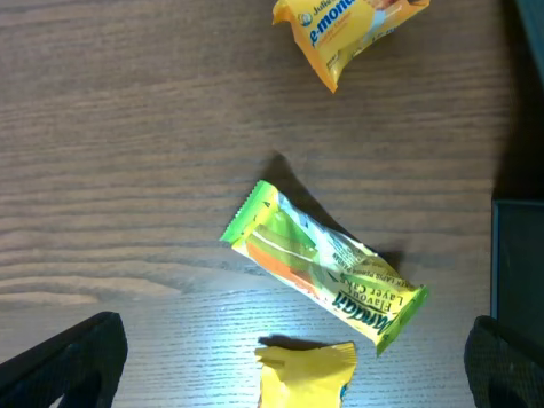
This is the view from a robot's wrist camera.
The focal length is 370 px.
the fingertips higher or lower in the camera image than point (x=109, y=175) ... lower
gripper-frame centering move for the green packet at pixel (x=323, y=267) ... right by 1.9 centimeters and down by 6.0 centimeters
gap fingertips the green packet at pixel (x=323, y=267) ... 12.8 centimeters
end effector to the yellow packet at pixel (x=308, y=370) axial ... 8.9 centimeters
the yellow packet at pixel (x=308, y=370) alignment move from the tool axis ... right by 1.0 centimeters and down by 12.1 centimeters
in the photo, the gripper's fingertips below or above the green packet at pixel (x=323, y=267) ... below
